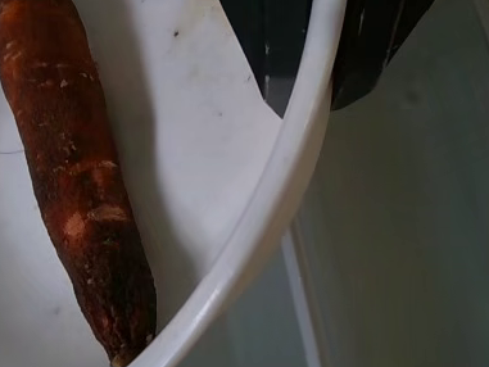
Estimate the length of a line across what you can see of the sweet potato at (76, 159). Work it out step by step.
Real size ~ 2.2 cm
Endpoints: (29, 174), (115, 148)
Size in pixels = sqrt((115 - 29)**2 + (174 - 148)**2) = 90 px
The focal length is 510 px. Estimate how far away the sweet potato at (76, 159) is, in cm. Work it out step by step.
Depth = focal length * real size / size in pixels = 510 * 2.2 / 90 = 12.5 cm
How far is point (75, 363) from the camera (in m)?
0.126
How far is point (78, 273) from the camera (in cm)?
11.3
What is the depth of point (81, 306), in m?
0.113
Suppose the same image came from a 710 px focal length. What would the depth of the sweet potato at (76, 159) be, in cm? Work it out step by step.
Depth = focal length * real size / size in pixels = 710 * 2.2 / 90 = 17.4 cm
